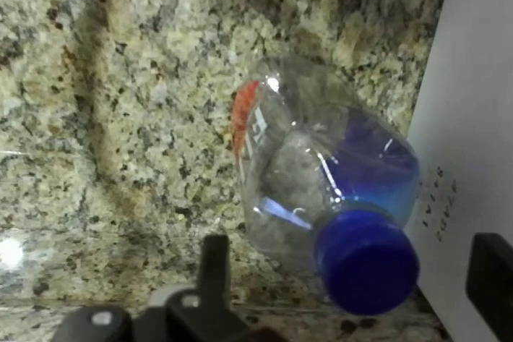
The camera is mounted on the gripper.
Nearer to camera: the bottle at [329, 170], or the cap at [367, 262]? the cap
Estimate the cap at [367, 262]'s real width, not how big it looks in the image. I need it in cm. 2.9 cm
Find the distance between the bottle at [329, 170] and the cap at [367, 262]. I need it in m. 0.041 m
